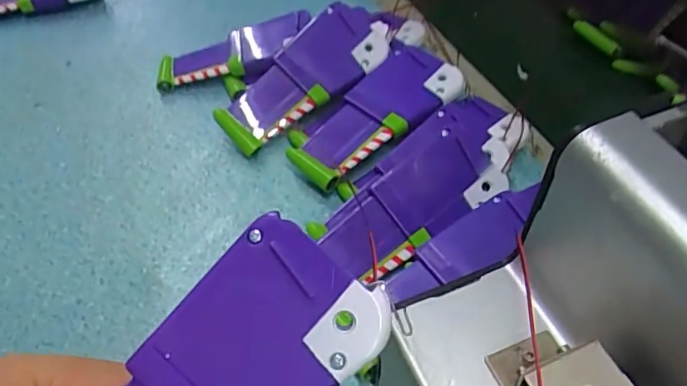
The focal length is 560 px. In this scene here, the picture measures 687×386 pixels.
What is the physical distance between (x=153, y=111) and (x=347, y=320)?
0.918ft

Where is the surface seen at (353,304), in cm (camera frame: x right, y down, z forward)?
(0.3, 3.2, 16.1)

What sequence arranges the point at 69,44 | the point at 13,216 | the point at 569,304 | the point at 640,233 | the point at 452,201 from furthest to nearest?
1. the point at 69,44
2. the point at 13,216
3. the point at 452,201
4. the point at 569,304
5. the point at 640,233

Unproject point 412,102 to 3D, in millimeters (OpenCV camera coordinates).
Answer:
(44, -57, 350)

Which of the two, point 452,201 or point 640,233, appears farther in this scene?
point 452,201

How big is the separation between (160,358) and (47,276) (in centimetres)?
18.1

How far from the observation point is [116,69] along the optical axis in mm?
414

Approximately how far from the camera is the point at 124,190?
344 millimetres

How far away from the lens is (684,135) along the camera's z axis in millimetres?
179

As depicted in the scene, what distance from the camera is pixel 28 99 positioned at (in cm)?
40.6

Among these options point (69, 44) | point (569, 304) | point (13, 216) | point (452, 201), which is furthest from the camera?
point (69, 44)

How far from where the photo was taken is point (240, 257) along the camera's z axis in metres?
0.162

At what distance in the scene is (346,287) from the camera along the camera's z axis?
16.0cm

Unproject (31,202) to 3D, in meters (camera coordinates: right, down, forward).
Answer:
(-0.190, 0.006, 0.339)

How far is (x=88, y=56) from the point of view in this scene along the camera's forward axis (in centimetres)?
43.0

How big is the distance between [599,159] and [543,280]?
59mm

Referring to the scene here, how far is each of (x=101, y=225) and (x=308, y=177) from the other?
123mm

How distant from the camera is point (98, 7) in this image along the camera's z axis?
477 millimetres

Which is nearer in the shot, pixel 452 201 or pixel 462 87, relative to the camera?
pixel 452 201

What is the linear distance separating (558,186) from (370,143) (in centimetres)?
17.4

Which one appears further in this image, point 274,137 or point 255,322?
point 274,137

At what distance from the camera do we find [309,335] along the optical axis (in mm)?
159

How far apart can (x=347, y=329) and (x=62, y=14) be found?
432mm
